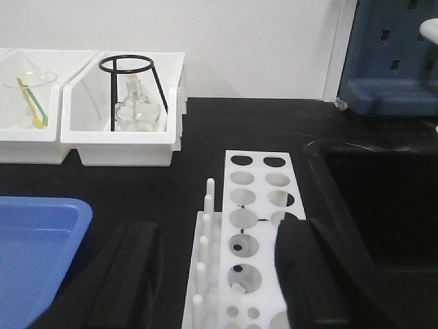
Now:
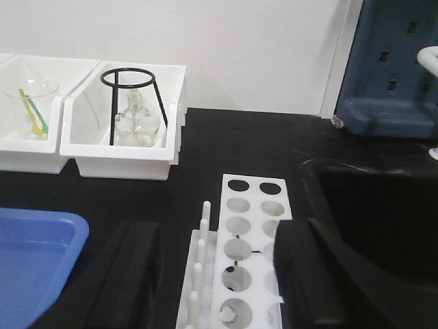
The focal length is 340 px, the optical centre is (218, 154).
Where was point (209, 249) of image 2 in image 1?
[215, 229]
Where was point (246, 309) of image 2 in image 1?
[254, 274]
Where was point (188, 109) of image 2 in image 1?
[189, 98]
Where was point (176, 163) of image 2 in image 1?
[179, 149]
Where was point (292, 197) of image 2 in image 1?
[298, 177]
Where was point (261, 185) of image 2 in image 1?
[264, 159]
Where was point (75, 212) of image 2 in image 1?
[78, 197]
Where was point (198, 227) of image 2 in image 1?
[202, 208]
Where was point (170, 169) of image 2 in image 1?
[173, 155]
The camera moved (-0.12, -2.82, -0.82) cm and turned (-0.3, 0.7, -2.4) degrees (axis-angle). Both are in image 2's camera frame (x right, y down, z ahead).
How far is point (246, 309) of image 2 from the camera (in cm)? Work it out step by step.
Match in image 1: (254, 274)
Lens distortion: small
Without the rotation = (254, 274) rotated by (0.3, -0.7, 2.4) degrees = (245, 273)
Parallax in y = 273 − 309 = -36 px
Pixels from centre = 273 − 154 = 119 px
Depth = (focal length × move down − pixels from centre × move ahead) / parallax = (340 × (-2.82) − 119 × (-0.82)) / (-36) = (-958.8 − (-97.58)) / (-36) = -861.22 / (-36) = 23.9 cm
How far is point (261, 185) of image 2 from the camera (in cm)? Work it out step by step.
Match in image 1: (264, 159)
Lens distortion: small
Without the rotation = (264, 159) rotated by (0.3, -0.7, 2.4) degrees = (260, 159)
Parallax in y = 159 − 185 = -26 px
Pixels from centre = 159 − 154 = 5 px
Depth = (focal length × move down − pixels from centre × move ahead) / parallax = (340 × (-2.82) − 5 × (-0.82)) / (-26) = (-958.8 − (-4.1)) / (-26) = -954.7 / (-26) = 36.7 cm
